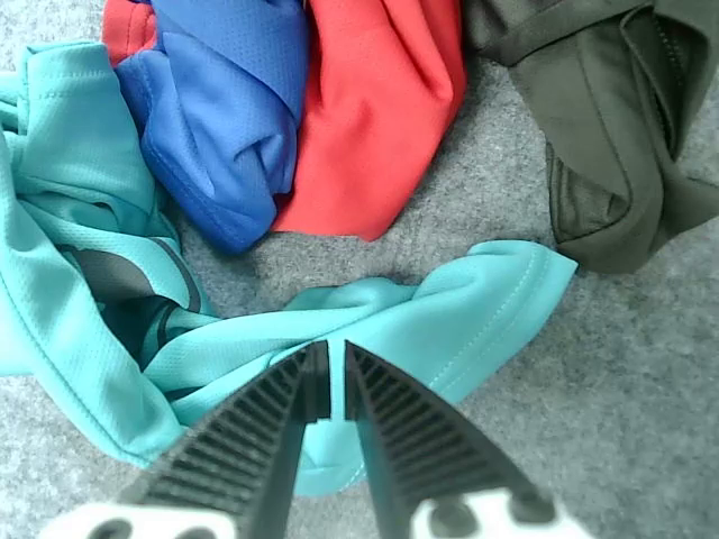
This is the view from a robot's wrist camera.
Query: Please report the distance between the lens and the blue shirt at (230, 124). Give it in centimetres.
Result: approximately 15.4 centimetres
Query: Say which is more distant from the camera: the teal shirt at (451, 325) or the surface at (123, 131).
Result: the surface at (123, 131)
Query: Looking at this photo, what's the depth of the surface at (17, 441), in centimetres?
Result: approximately 22.7 centimetres
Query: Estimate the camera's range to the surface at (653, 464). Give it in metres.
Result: approximately 0.188 metres
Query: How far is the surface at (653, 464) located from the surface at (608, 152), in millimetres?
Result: approximately 116 millimetres
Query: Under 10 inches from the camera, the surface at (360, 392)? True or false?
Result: true
